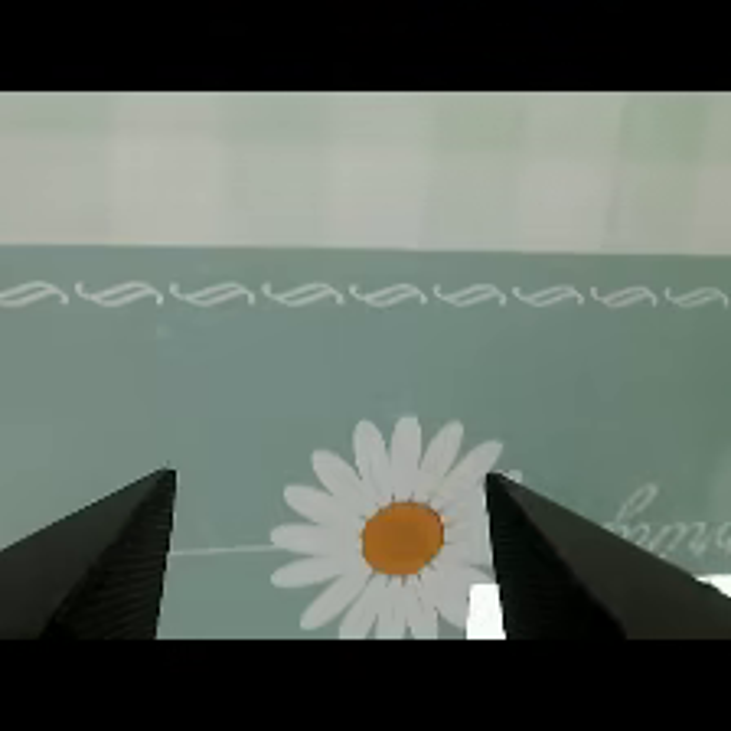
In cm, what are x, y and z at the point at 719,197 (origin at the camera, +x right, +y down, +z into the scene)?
(15.9, -7.6, 32.9)

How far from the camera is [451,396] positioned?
33.3 cm

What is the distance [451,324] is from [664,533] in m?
0.154

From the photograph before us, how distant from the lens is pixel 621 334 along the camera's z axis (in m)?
0.340

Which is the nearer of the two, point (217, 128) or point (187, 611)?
point (217, 128)

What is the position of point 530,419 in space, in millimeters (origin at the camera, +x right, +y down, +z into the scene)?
(83, 18, 344)

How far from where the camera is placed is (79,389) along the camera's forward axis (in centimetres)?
30.2

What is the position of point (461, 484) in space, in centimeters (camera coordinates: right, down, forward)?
(5.3, 4.7, 34.6)

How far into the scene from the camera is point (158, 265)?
29.4 cm

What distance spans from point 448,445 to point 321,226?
110 millimetres

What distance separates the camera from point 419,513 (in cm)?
34.6

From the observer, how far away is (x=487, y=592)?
36.4 centimetres

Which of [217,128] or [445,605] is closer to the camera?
[217,128]

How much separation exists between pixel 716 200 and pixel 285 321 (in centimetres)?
18.8

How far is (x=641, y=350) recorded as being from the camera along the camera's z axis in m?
0.345

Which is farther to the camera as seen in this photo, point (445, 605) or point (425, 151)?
point (445, 605)

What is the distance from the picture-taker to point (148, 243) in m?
0.291

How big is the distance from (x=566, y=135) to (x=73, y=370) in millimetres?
212

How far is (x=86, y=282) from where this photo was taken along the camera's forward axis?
29.1cm

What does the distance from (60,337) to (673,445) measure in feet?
0.893

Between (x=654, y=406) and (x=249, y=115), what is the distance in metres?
0.217
